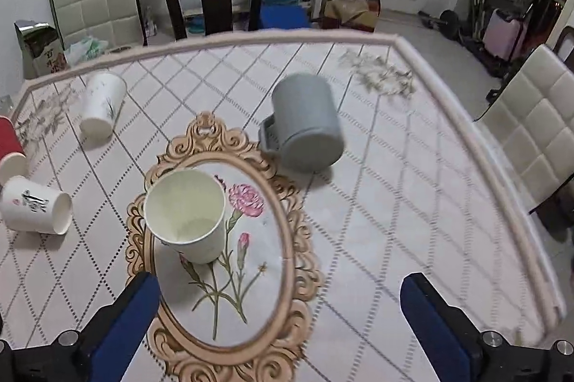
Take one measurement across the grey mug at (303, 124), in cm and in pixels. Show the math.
True size ≈ 13.1 cm
Endpoints: (298, 72), (308, 173)
Size in the image = √((308 − 298)² + (173 − 72)²) = 101 px
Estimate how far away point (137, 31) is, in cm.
105.9
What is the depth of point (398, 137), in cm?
42.4
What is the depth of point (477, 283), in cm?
30.4
